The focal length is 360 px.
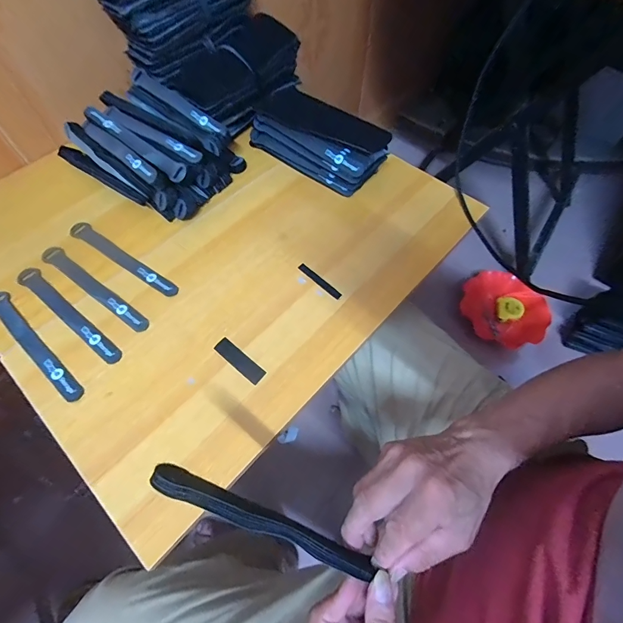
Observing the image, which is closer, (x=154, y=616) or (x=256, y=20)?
(x=154, y=616)

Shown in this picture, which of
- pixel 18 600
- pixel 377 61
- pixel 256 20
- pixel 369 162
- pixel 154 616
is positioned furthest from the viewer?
pixel 377 61

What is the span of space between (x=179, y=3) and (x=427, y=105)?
0.981m

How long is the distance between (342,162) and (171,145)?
0.803 feet

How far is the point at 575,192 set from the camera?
1.249m

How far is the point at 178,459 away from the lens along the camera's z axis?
368 millimetres

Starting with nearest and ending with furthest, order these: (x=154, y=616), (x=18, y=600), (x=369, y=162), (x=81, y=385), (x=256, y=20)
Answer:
(x=154, y=616), (x=81, y=385), (x=369, y=162), (x=256, y=20), (x=18, y=600)

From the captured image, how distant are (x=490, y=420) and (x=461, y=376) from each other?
128 millimetres

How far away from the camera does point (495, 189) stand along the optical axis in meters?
1.229

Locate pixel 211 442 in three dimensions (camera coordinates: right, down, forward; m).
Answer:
(-0.104, 0.136, 0.376)

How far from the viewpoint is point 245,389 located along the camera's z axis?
1.324 feet

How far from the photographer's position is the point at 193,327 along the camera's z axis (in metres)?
0.441

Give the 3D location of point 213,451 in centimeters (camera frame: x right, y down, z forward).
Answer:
(-10.1, 14.4, 37.0)

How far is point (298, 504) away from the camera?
791 millimetres

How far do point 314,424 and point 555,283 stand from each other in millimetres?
863

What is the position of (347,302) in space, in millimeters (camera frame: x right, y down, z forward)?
(45, -11, 451)

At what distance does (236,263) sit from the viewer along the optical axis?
0.487 m

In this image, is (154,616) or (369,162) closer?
(154,616)

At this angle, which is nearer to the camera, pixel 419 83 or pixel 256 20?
pixel 256 20

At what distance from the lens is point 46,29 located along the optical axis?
51.1 centimetres

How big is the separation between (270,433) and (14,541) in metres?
0.815

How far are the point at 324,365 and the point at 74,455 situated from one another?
10.85 inches

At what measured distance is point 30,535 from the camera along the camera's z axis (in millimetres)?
803
